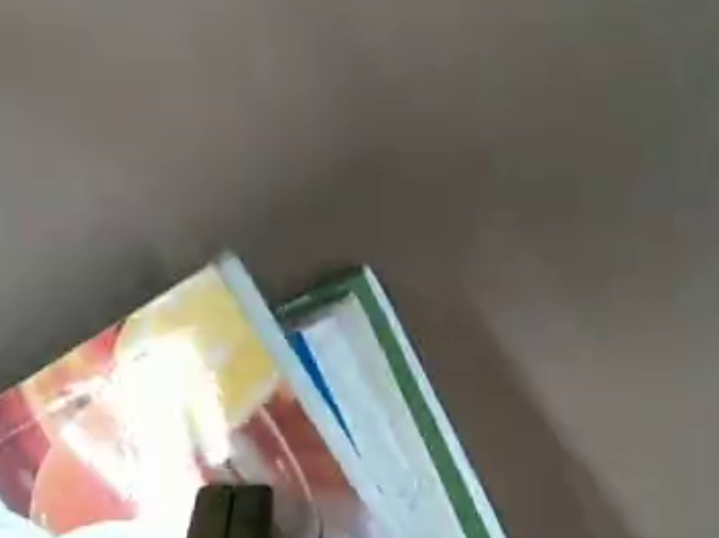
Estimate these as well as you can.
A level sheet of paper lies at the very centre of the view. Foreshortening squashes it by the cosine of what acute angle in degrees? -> 11
